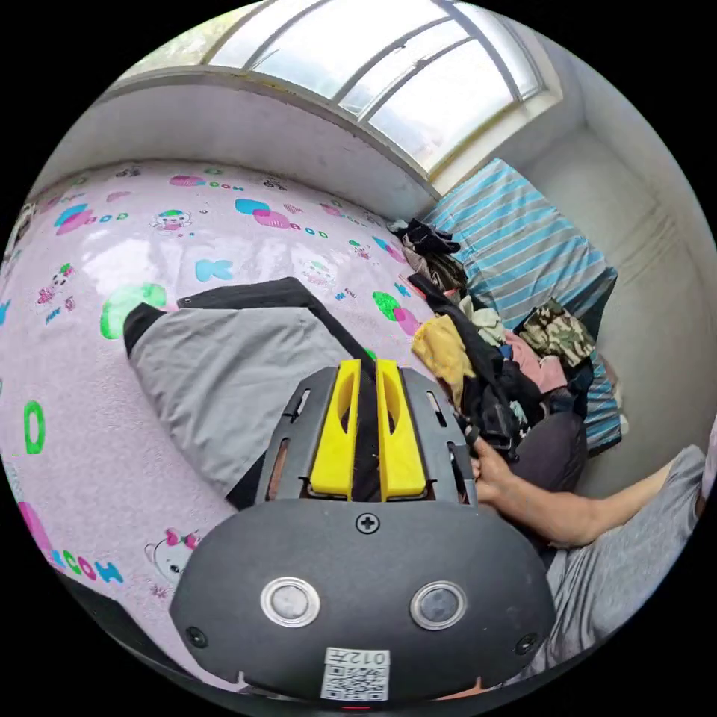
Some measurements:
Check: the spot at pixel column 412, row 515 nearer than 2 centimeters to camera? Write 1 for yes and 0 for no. 0
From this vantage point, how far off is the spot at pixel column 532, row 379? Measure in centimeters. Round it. 94 centimeters
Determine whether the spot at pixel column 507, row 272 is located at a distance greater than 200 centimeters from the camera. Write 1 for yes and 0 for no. 0
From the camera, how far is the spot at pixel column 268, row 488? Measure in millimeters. 61 millimeters
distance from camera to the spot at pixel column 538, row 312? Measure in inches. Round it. 43 inches
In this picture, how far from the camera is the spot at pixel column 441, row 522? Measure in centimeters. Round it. 5 centimeters
